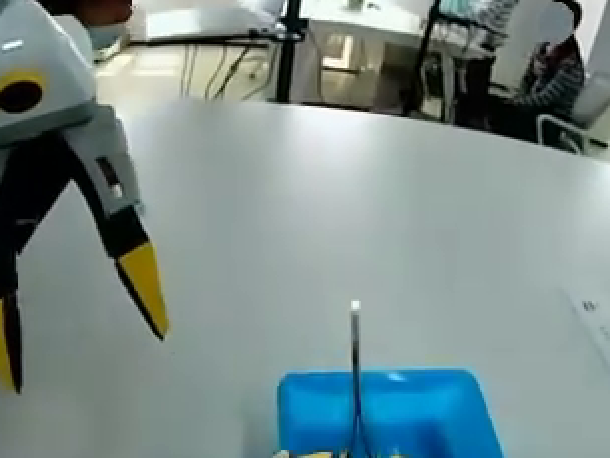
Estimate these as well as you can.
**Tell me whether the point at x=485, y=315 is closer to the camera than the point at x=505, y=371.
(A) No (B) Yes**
A

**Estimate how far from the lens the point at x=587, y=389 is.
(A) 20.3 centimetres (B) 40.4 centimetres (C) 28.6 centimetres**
C

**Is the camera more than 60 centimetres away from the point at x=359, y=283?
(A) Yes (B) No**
B

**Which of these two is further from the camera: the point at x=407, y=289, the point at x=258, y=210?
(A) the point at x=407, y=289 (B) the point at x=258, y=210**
B

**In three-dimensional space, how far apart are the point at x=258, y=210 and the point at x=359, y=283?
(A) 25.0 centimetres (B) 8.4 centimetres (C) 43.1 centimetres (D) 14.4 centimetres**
D

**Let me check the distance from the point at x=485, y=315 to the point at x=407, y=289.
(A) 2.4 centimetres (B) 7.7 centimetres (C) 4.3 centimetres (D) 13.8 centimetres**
B

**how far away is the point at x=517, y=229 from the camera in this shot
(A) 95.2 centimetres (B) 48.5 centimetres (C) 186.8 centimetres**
B

